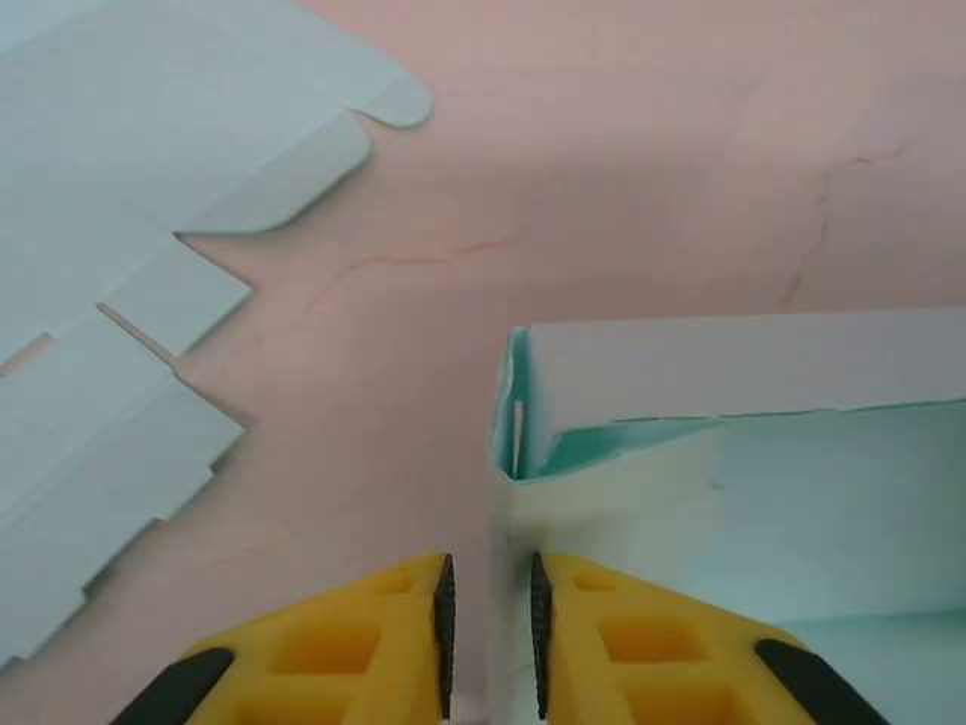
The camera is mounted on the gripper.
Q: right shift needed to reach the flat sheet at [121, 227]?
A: No.
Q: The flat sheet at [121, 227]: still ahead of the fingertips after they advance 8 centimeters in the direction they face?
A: Yes.
